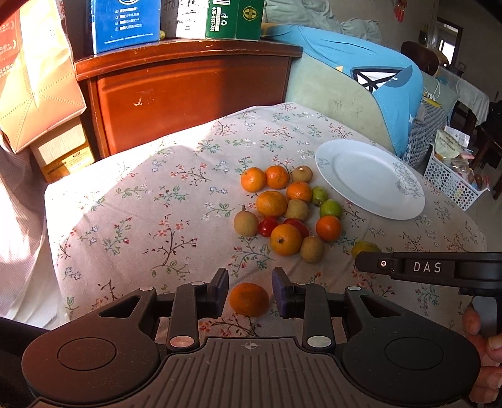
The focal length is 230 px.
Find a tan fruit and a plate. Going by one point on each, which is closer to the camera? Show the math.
Tan fruit: pixel (312, 247), depth ≈ 22.3 cm
Plate: pixel (366, 174), depth ≈ 35.7 cm
Comparison: 22.3 < 35.7
Closer: tan fruit
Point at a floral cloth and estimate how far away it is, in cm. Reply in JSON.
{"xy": [147, 216], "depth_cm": 25.3}
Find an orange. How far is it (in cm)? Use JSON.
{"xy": [248, 299], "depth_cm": 17.4}
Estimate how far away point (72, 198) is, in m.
0.254
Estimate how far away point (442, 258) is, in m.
0.097
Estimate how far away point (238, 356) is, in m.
0.055
